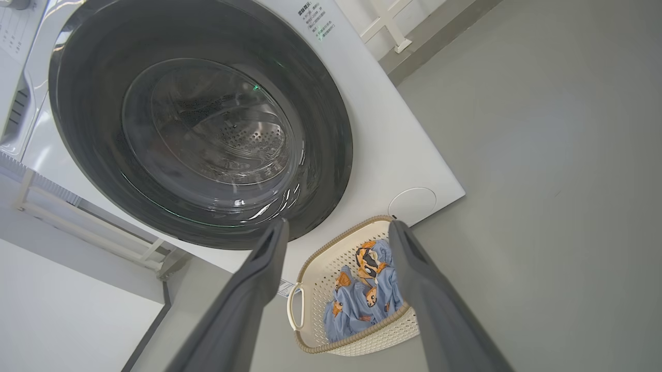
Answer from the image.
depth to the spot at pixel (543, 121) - 547 millimeters
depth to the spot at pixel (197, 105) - 431 millimeters
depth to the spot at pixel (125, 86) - 367 millimeters
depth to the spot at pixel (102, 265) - 1475 millimeters
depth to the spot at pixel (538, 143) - 526 millimeters
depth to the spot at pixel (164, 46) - 333 millimeters
